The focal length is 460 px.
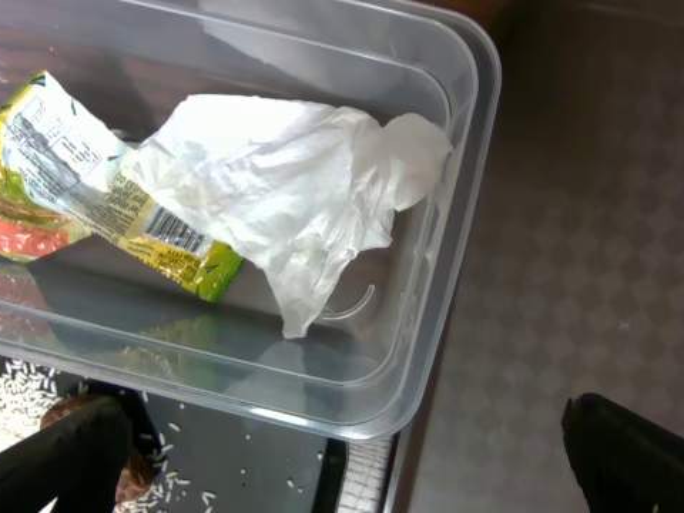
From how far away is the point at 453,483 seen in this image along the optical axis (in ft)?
0.76

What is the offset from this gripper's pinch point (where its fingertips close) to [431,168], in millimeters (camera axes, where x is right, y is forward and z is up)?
(30, 59, 63)

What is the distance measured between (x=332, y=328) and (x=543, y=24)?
0.18 meters

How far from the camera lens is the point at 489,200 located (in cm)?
22.7

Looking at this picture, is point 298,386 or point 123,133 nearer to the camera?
point 298,386

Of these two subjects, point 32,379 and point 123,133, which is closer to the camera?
point 123,133

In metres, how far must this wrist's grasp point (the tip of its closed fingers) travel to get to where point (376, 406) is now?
0.05

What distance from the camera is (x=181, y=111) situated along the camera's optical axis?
0.22 m

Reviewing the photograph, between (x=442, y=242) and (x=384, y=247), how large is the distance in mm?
75

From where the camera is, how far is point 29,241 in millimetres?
224

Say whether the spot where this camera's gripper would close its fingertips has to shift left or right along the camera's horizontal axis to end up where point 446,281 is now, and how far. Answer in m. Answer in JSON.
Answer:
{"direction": "right", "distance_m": 0.031}

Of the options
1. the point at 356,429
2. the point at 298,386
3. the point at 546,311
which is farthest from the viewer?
the point at 546,311

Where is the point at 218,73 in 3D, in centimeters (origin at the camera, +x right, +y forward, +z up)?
(-6.2, 23.3, 9.2)

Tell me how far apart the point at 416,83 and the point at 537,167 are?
87mm

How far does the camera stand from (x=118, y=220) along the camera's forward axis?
8.44 inches

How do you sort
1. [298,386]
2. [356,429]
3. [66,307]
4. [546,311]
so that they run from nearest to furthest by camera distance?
1. [356,429]
2. [298,386]
3. [66,307]
4. [546,311]

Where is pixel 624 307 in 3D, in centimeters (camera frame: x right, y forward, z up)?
(13.9, 22.5, -2.5)

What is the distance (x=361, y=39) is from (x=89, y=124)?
0.424 ft

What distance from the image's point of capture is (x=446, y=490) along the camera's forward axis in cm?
23.2

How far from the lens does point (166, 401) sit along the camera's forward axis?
241mm

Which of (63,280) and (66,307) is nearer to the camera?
(66,307)

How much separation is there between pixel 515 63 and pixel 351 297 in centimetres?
14.0

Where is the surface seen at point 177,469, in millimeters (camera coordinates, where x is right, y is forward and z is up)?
(-86, 242, -112)

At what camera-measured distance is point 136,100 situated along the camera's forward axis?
237 mm

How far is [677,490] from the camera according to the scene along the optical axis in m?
0.07

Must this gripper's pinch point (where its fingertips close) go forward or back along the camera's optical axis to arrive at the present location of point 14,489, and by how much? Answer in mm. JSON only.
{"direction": "back", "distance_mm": 31}

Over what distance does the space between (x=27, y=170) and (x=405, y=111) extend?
17.2cm
